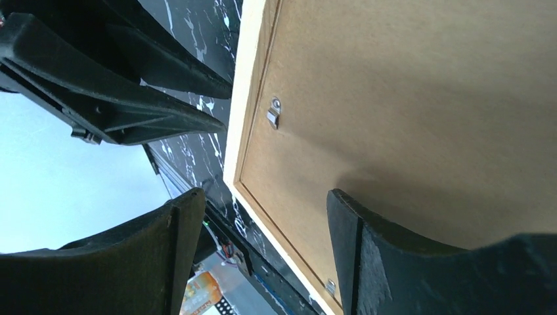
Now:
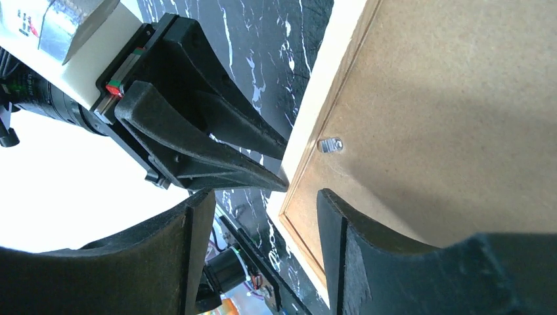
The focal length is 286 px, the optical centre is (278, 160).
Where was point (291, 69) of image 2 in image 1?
[227, 26]
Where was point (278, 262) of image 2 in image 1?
[244, 228]
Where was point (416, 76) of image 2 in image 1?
[335, 26]
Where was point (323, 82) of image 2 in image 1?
[250, 38]
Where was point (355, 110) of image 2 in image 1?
[286, 67]
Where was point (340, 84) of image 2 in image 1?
[269, 40]
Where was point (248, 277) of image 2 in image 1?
[219, 247]
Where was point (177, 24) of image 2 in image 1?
out of view
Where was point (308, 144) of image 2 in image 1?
[248, 106]
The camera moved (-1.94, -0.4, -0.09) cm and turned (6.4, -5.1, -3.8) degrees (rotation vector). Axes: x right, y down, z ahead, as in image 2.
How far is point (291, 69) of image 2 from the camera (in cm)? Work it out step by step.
Same point in image 1: (227, 26)
Lens distortion: small
Without the rotation = (227, 26) rotated by (-6.4, 5.1, 3.8) degrees = (262, 62)
Shift in x = 262 - 291 = -29 px
Pixels from centre = 262 - 278 = -16 px
Depth = (focal length * move right - pixels from centre * move ahead) / shift = (286 * (-1.94) - (-16) * (-0.09)) / (-29) = (-554.84 - 1.44) / (-29) = -556.28 / (-29) = 19.2 cm
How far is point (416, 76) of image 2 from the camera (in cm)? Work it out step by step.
Same point in image 1: (335, 26)
Lens distortion: small
Without the rotation = (335, 26) rotated by (-6.4, 5.1, 3.8) degrees = (366, 65)
Shift in x = 366 - 416 = -50 px
Pixels from centre = 366 - 278 = 88 px
Depth = (focal length * move right - pixels from centre * move ahead) / shift = (286 * (-1.94) - 88 * (-0.09)) / (-50) = (-554.84 - (-7.92)) / (-50) = -546.92 / (-50) = 10.9 cm
